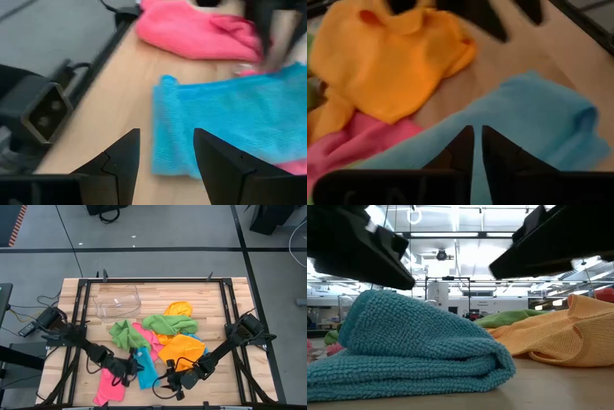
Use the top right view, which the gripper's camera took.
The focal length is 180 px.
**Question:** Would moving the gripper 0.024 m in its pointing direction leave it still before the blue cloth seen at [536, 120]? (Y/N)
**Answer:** Y

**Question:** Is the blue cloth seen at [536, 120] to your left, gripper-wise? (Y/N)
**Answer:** N

